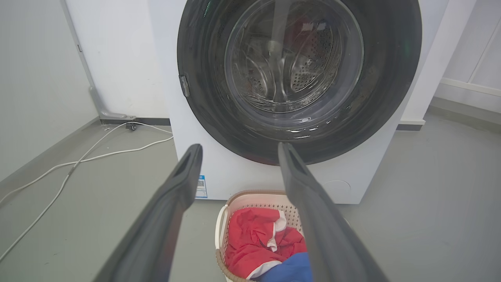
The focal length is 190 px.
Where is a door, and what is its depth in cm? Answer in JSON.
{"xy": [383, 78], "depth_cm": 39.1}
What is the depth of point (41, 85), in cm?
79.5
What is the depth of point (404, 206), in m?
0.686
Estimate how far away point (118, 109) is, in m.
1.151
